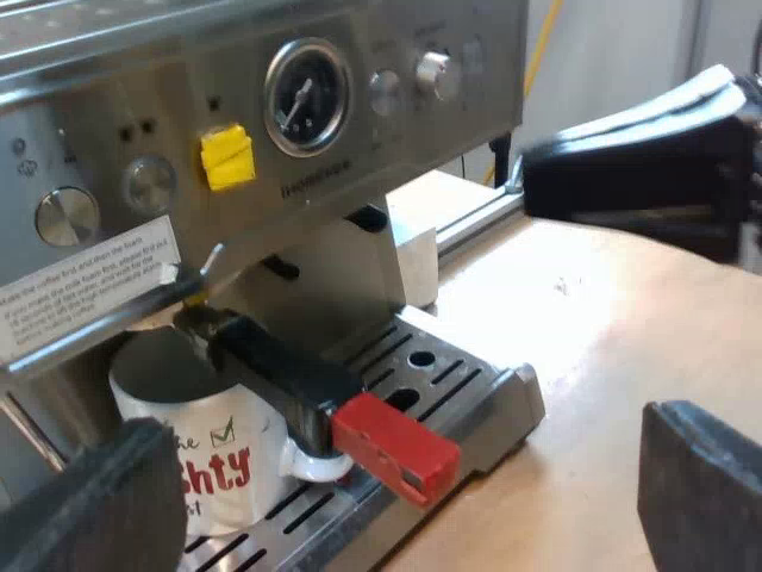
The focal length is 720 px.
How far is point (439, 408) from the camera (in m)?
0.47
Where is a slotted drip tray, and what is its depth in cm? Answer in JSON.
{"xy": [326, 527], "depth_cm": 39.8}
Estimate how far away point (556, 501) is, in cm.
46.9
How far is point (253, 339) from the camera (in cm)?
30.0
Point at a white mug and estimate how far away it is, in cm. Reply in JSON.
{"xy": [239, 455], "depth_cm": 37.3}
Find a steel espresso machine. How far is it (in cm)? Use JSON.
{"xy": [205, 154], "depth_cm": 25.8}
